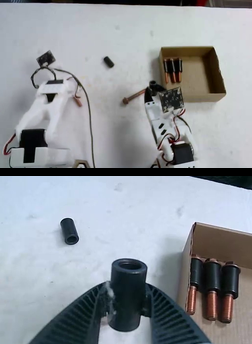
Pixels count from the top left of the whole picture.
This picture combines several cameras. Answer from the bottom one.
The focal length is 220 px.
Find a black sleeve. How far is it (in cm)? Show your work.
Location: (128, 282)
Opposite edges: (124, 331), (127, 258)
Size in the image = √((127 - 124)² + (331 - 258)²) = 73 px
True size ≈ 4.3 cm
Distance from the camera = focal length × true size / size in the image = 220 × 4.3 / 73 = 13.0 cm
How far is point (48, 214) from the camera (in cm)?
31.2
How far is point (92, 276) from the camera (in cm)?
25.2
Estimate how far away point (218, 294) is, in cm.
23.9
